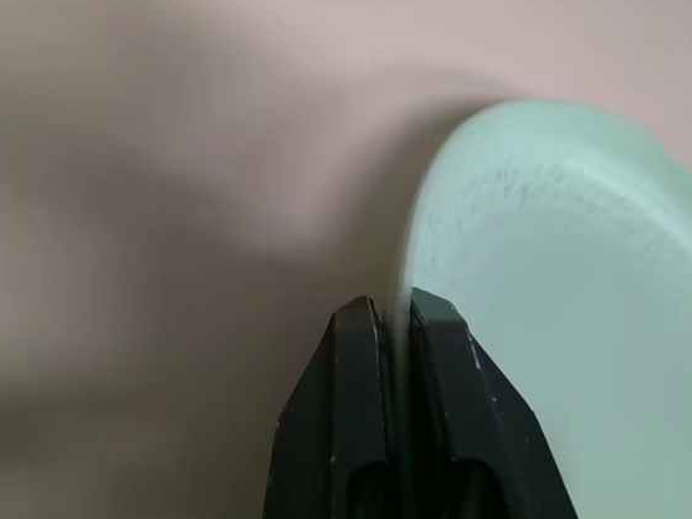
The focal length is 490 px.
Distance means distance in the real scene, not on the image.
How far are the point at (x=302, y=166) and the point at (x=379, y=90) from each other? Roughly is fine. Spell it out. four centimetres
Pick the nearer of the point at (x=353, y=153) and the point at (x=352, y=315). the point at (x=352, y=315)
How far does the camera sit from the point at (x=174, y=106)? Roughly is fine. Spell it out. eleven centimetres
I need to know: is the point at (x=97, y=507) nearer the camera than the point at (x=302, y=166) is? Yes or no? yes
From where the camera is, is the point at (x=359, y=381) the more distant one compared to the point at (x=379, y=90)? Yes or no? no
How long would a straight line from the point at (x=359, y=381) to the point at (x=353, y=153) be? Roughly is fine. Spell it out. eight centimetres
